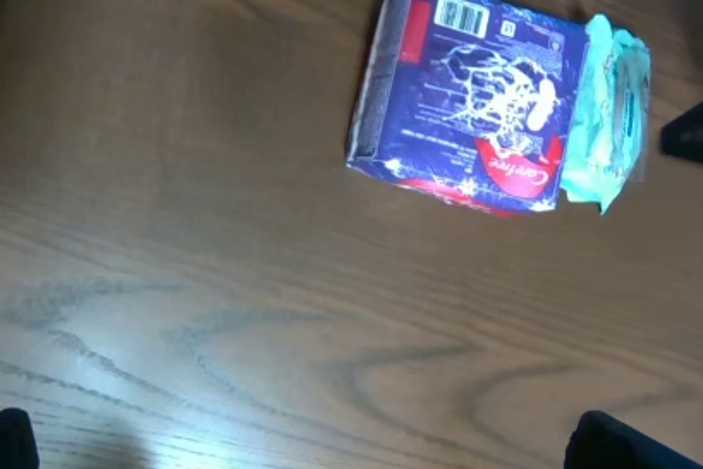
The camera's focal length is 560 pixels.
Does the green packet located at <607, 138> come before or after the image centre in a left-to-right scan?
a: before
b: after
b
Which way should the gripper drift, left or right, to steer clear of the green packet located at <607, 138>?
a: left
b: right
a
